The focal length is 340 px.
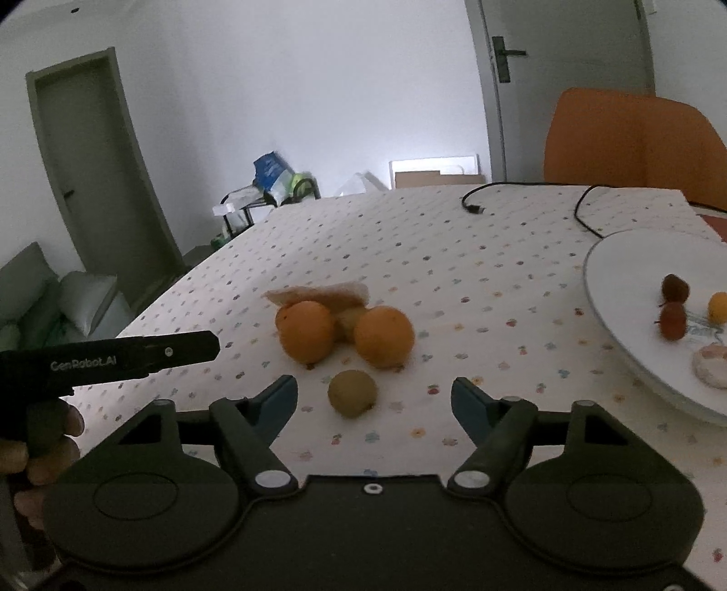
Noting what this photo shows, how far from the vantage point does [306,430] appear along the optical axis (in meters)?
0.184

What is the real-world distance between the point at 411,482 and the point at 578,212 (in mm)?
394

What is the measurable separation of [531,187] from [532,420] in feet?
1.461

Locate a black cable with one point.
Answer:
(577, 211)

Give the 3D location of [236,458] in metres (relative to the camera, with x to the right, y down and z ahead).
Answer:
(-0.029, 0.033, 0.063)

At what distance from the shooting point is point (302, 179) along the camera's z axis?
1.773m

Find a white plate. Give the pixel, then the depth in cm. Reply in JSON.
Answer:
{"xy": [636, 318], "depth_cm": 18.2}

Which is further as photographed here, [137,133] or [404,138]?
[137,133]

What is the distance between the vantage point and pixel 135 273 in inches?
82.57

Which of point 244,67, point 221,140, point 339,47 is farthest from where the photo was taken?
point 221,140

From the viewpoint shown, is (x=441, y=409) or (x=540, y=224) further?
(x=540, y=224)

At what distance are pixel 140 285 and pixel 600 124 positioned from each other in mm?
2786

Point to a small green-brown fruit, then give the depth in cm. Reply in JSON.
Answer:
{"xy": [352, 392], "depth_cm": 18.1}

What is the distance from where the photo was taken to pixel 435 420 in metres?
0.172

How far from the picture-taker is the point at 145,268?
7.143ft

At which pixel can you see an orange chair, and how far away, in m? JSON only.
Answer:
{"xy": [632, 141], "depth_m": 0.477}

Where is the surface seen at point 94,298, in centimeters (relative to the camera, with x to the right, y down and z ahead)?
(-127.1, -1.6, 115.3)

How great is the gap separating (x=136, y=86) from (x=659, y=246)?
3117mm

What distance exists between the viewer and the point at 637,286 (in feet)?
0.657

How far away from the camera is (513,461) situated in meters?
0.062

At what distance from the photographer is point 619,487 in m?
0.044
